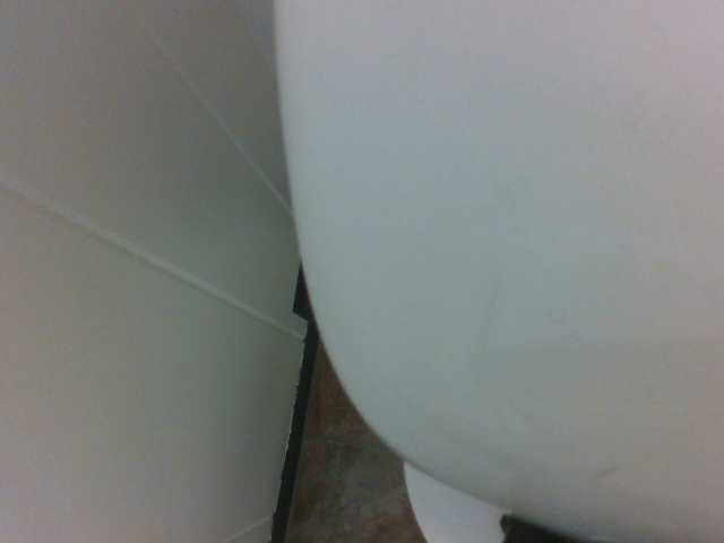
Prompt: How far is the point at 257,475 from me, looking through this camera? A rough figure will do.
Response: 0.72 m

Prompt: The point at 160,172 — depth? A rough figure will do.
Response: 0.44 m

Prompt: Is it the point at 51,117 or the point at 190,154 that's farther from the camera?
Response: the point at 190,154

